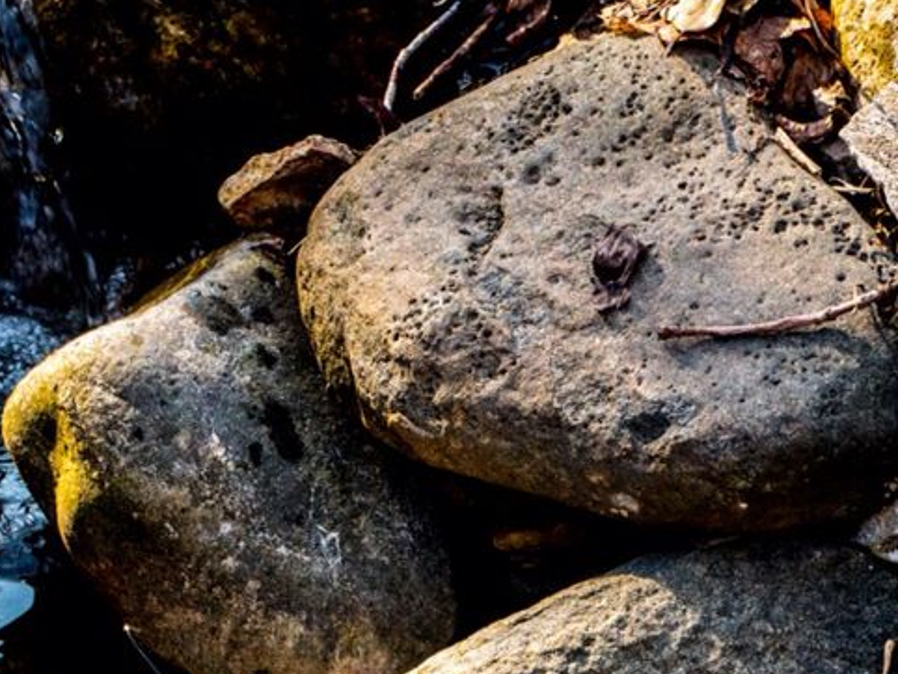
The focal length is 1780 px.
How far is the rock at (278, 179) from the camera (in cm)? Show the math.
Edge pixels: (323, 135), (243, 234)
Physical size ≈ 29.8 cm
Size in the image = √((323 - 243)² + (234 - 135)²) = 127 px
Depth = focal length × physical size / size in the image = 1780 × 29.8 / 127 = 417.7 cm
